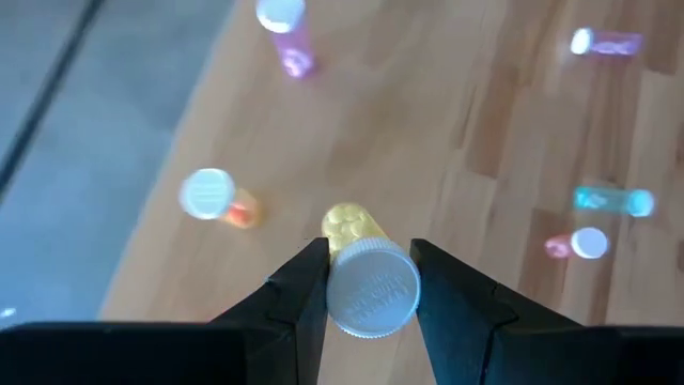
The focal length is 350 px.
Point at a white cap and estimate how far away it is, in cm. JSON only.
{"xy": [374, 282], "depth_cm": 8.7}
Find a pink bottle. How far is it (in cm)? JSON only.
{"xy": [291, 16], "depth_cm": 20.6}
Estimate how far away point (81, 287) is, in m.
1.208
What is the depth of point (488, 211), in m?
0.372
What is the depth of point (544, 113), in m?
0.391
